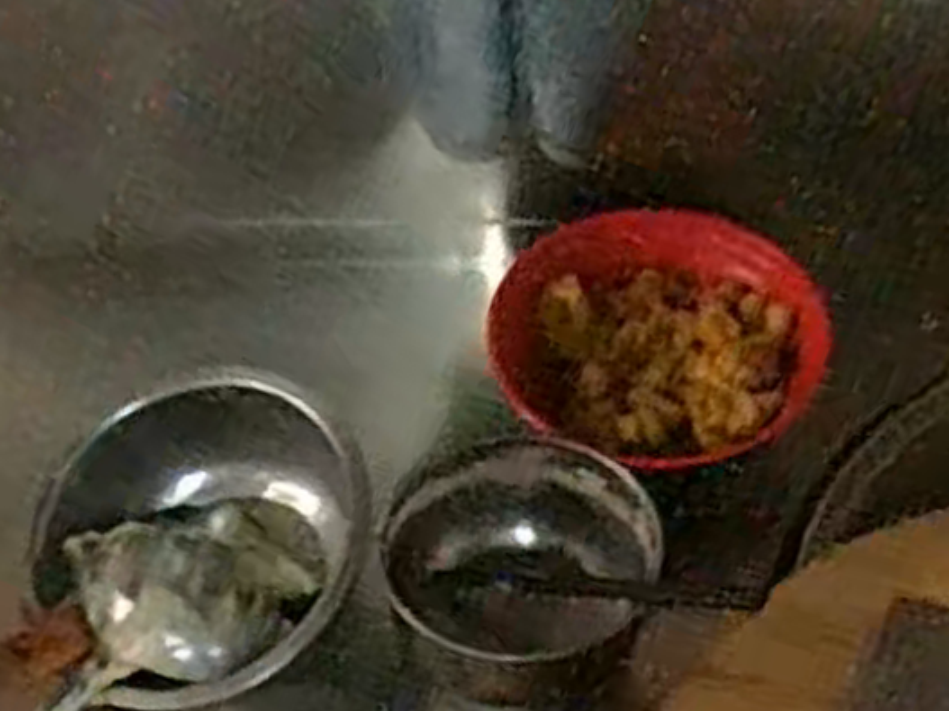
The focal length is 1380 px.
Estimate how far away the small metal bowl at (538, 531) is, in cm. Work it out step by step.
Edges: (378, 550), (664, 550)
Actual size ≈ 16.9 cm
Size in pixels = 664 − 378 = 286 px
Depth = focal length × actual size / size in pixels = 1380 × 16.9 / 286 = 81.5 cm
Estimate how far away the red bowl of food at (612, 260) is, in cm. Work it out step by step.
Edges: (486, 338), (834, 338)
Actual size ≈ 22.0 cm
Size in pixels = 834 − 486 = 348 px
Depth = focal length × actual size / size in pixels = 1380 × 22.0 / 348 = 87.2 cm
